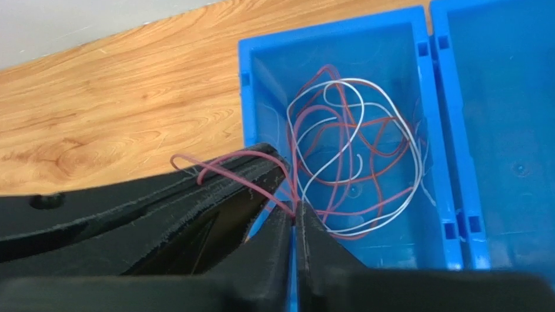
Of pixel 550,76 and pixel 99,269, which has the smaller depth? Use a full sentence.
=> Out of pixel 550,76 and pixel 99,269, closest to the camera is pixel 99,269.
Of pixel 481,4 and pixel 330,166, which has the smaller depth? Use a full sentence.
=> Out of pixel 481,4 and pixel 330,166, closest to the camera is pixel 481,4.
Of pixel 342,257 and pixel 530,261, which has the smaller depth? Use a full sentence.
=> Out of pixel 342,257 and pixel 530,261, closest to the camera is pixel 342,257.
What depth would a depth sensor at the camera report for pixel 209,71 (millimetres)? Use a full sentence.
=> From the look of it, pixel 209,71 is 459 millimetres from the camera.
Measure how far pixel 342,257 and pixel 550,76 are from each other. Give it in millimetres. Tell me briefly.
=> The 3D distance between pixel 342,257 and pixel 550,76 comes to 376 millimetres.
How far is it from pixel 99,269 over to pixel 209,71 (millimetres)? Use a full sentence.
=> Measured in 3D, the distance from pixel 99,269 to pixel 209,71 is 386 millimetres.
